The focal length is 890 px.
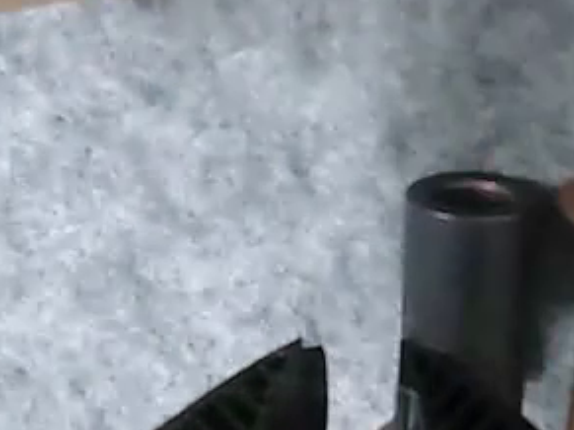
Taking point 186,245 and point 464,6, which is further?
point 186,245

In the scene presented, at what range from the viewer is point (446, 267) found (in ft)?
0.353

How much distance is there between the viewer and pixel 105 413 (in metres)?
0.147

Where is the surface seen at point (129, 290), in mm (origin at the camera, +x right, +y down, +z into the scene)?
(-23, 11, 137)

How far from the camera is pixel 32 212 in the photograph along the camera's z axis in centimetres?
13.8

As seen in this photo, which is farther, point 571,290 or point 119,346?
point 119,346

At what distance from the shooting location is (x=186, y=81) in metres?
0.122

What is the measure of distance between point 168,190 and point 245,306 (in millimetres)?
20

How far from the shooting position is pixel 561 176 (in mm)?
109

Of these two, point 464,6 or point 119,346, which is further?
point 119,346

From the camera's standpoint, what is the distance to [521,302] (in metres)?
0.111

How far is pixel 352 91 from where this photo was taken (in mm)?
115

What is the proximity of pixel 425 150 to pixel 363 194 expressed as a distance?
11 mm

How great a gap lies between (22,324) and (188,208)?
37mm

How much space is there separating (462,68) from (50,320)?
3.00 inches

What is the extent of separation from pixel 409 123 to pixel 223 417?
0.142 ft

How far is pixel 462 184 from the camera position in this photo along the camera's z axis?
111mm

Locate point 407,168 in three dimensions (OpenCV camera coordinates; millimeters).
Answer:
(16, -6, 116)

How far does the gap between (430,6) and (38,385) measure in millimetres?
89

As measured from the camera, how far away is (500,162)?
0.111m

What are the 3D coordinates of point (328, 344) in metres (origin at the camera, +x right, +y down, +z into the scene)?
(0.006, 0.019, 0.129)
